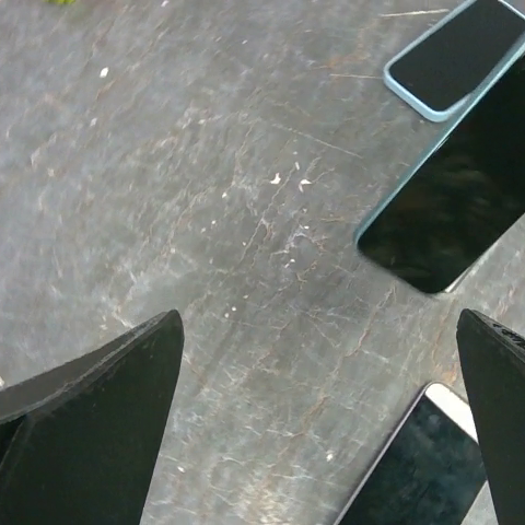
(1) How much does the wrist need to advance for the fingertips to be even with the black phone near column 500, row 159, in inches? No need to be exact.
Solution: 4 inches
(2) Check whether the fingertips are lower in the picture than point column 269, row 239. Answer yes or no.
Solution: Yes
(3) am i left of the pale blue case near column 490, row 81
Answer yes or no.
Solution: Yes
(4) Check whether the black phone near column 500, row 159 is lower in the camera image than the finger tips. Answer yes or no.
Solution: No
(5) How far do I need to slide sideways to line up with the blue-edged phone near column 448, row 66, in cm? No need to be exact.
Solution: Right 12 centimetres
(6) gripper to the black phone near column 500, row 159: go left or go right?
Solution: Right
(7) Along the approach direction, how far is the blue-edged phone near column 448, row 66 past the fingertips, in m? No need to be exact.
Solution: 0.35 metres
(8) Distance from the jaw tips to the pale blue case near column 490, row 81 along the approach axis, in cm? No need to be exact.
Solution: 12 centimetres
